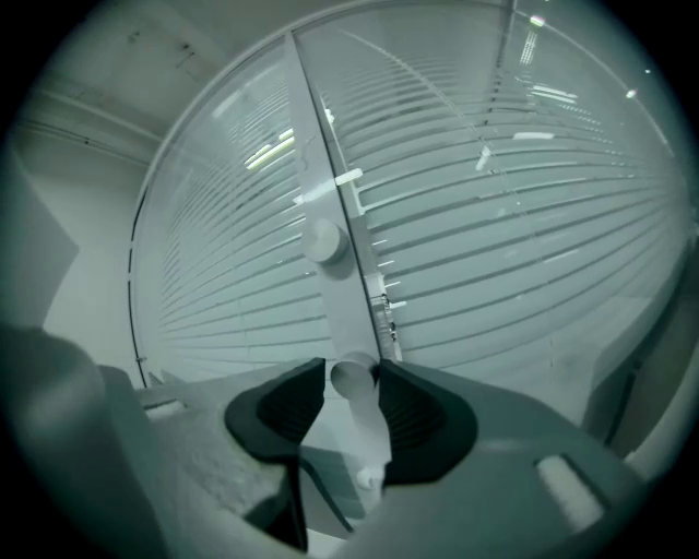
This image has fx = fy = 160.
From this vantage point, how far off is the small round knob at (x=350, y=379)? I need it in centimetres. Roughly 9.8 cm
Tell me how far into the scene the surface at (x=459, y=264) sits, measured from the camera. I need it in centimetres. Roughly 12.3 cm
